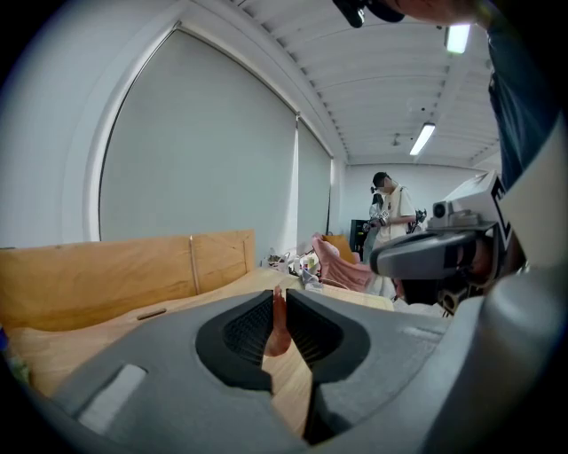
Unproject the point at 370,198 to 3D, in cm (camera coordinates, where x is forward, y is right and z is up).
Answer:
(349.3, 256.0, 80.4)

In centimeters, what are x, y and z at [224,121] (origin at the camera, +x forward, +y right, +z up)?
(83.9, -45.9, 80.8)

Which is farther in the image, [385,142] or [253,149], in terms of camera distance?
[385,142]

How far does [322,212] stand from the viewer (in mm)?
2847

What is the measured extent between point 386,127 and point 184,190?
343.1cm

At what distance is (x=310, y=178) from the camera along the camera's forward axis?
2209 mm

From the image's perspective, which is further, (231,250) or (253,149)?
(253,149)

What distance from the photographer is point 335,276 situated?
1.365 metres

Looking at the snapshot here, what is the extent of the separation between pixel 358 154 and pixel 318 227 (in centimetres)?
278.3

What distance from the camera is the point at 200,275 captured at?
56.8 centimetres

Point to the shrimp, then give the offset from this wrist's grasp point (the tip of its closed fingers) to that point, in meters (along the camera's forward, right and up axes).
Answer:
(277, 325), offset (-0.010, -0.013, -0.033)

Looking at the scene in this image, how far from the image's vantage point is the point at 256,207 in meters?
1.247

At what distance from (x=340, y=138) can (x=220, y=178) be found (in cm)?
316.6

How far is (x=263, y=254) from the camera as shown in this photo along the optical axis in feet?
4.514

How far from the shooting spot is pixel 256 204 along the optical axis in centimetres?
123.9

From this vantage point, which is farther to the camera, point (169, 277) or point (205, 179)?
point (205, 179)

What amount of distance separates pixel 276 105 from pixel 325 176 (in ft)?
6.239

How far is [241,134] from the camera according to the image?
100.1cm
